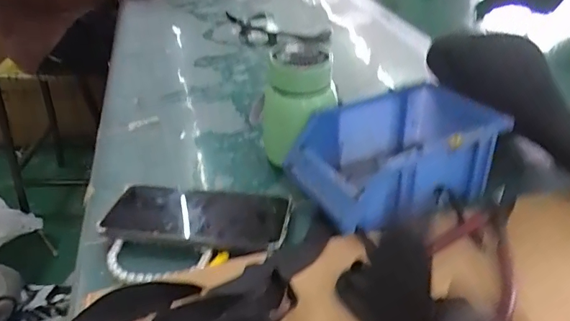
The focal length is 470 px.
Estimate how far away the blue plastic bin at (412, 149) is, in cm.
44.7
